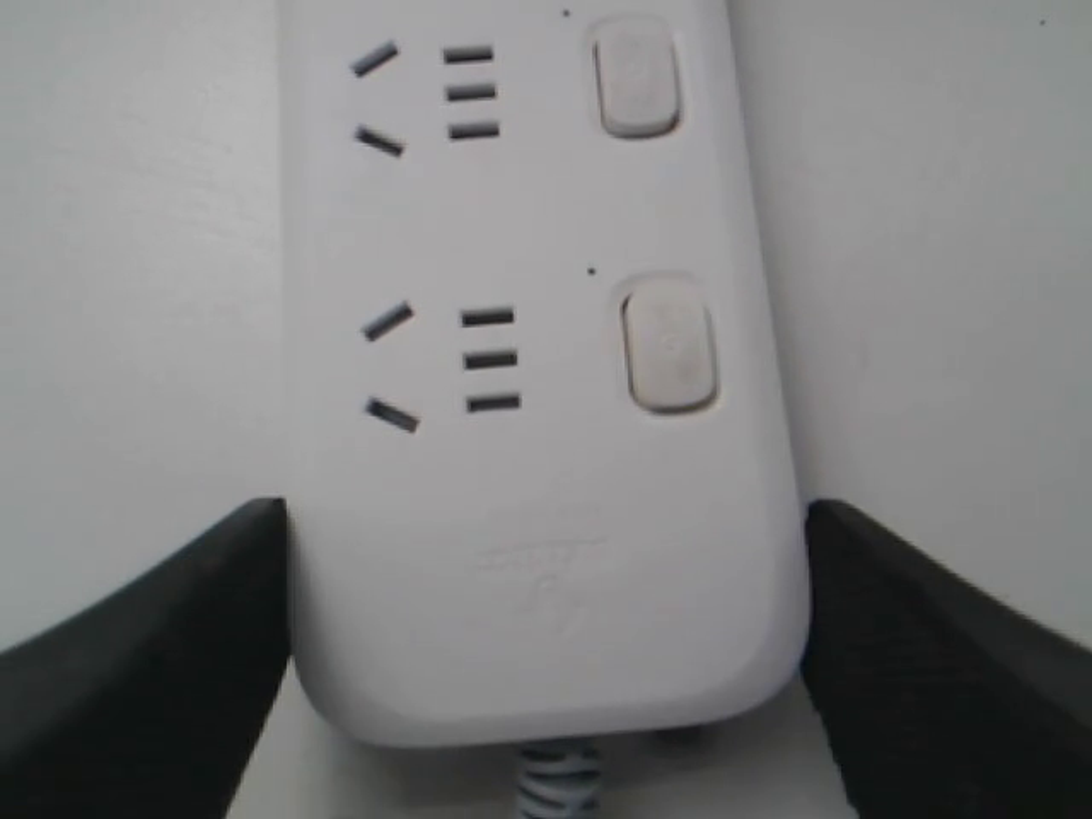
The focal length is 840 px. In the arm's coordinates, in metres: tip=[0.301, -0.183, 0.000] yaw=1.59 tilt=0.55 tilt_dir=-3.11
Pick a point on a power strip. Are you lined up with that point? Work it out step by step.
Power strip: at (538, 427)
Going straight down, the gripper lands at: (554, 595)
Error right in the image ≈ -0.003 m
Error up in the image ≈ 0.022 m
Image right, in the arm's axes = (cos(yaw), sin(yaw)) = (cos(1.59), sin(1.59)) = (-0.019, 1.000)
Image up, in the arm's axes = (-sin(yaw), cos(yaw)) = (-1.000, -0.019)
Move = error right × image right + error up × image up = -0.003 × (-0.019, 1.000) + 0.022 × (-1.000, -0.019) = (-0.022, -0.003) m
Goal = tip + move = (0.301, -0.183) + (-0.022, -0.003) = (0.279, -0.186) m
Distance to move = √((-0.022)² + (-0.003)²) = 0.022 m
Lined up (within 0.02 m)? 0.022 ≥ 0.02, so no
